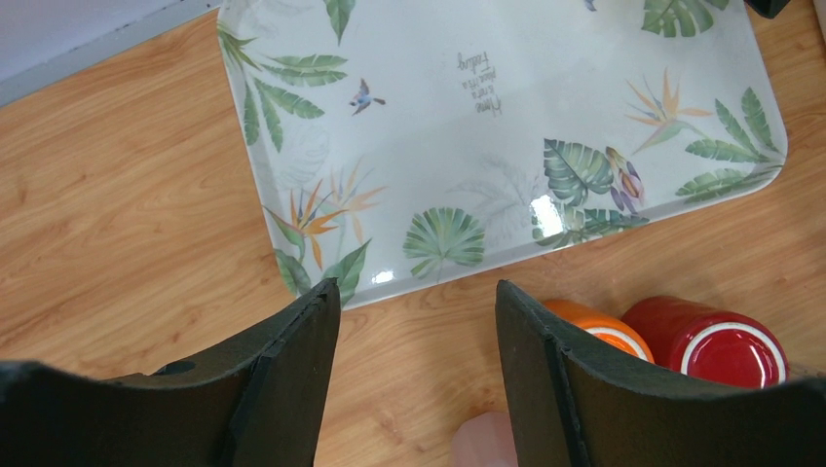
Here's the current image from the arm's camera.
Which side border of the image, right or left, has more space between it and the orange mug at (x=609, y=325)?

left

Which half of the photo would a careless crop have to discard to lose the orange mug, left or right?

right

